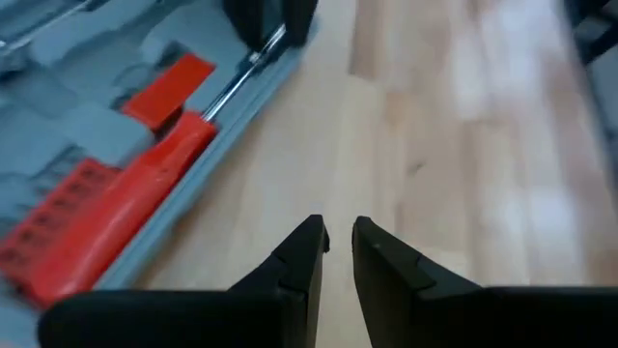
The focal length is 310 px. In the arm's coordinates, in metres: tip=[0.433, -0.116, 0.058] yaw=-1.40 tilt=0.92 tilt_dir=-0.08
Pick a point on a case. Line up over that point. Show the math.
Case: pixel (107, 145)
Where the gripper would land: (295, 271)
Offset right in the picture ≈ -0.092 m
Offset up in the picture ≈ 0.040 m
Picture right, in the arm's axes = (cos(yaw), sin(yaw)) = (cos(-1.40), sin(-1.40)) = (0.170, -0.985)
Picture up, in the arm's axes = (-sin(yaw), cos(yaw)) = (0.985, 0.170)
Move = offset right × picture right + offset up × picture up = -0.092 × (0.170, -0.985) + 0.040 × (0.985, 0.170) = (0.024, 0.097) m
Target = tip + move = (0.433, -0.116) + (0.024, 0.097) = (0.457, -0.019) m
Distance to move = √(0.024² + 0.097²) = 0.100 m
Lined up to begin with (within 0.02 m)? 0.100 ≥ 0.02, so no
